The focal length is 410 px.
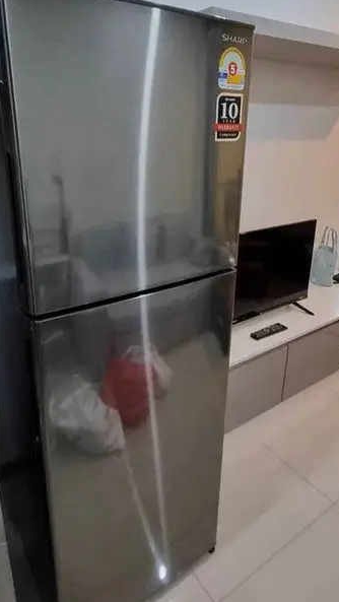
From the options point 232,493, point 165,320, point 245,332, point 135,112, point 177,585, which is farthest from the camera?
point 245,332

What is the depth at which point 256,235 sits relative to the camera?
2074mm

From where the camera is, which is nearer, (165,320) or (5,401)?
(165,320)

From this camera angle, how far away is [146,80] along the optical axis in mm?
804

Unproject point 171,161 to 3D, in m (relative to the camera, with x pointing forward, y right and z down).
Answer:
(0.90, 0.00, -0.32)

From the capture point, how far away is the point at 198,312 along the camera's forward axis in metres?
1.11

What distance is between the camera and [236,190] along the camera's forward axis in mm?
1066

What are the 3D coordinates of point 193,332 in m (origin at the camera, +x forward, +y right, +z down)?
(1.13, 0.06, 0.08)

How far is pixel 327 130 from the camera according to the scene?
245cm

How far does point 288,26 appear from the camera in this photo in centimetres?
152

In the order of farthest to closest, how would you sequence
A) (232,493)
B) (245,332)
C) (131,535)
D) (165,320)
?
1. (245,332)
2. (232,493)
3. (131,535)
4. (165,320)

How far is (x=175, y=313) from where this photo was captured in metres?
1.06

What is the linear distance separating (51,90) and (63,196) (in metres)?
0.20

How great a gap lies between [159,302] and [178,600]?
1.08 metres

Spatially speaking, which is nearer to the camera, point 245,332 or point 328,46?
point 328,46

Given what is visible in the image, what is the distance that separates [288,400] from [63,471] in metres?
1.66

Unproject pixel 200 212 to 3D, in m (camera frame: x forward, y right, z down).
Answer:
(1.01, 0.08, -0.23)

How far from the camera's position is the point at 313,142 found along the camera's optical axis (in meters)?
2.40

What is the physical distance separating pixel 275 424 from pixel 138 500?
1195 millimetres

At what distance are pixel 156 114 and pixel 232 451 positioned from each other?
5.52 ft

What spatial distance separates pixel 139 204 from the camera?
89 centimetres

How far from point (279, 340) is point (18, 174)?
1680 millimetres

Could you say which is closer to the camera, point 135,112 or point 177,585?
point 135,112
